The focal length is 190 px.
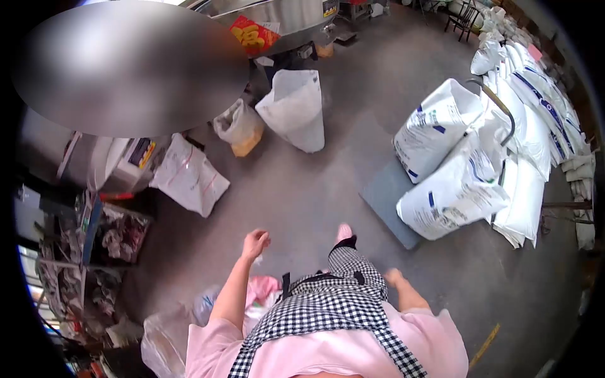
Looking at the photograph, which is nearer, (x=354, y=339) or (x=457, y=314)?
(x=354, y=339)

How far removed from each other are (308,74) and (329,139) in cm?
64.0

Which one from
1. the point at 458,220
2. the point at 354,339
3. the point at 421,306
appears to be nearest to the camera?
the point at 354,339

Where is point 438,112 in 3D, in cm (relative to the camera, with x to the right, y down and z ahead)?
(68.2, -44.7, 80.7)

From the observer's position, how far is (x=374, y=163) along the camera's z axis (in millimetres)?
1349

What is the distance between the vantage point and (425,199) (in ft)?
2.847

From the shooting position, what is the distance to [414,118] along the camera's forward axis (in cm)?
95.3

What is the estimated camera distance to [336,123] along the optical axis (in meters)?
1.655

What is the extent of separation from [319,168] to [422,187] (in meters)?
0.748

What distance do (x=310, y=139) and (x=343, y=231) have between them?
667 millimetres

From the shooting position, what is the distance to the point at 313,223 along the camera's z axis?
4.517ft

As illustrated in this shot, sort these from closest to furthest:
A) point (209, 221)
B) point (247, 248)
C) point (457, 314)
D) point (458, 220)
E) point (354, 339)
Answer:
1. point (354, 339)
2. point (247, 248)
3. point (458, 220)
4. point (457, 314)
5. point (209, 221)

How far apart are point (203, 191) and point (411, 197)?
149.6 cm

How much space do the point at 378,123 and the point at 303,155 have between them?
737mm

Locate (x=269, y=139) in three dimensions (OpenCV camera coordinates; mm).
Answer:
(-354, -471, 1564)

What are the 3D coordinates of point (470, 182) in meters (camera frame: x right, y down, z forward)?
(0.610, -0.049, 0.561)

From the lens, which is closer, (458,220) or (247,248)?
(247,248)

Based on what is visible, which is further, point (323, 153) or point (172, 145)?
point (323, 153)

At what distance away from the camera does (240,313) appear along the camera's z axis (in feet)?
1.295

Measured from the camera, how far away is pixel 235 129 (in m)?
1.292

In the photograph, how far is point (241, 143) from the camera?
1.464 metres

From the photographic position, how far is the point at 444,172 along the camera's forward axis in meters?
0.756

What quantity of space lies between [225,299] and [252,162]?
1.333m
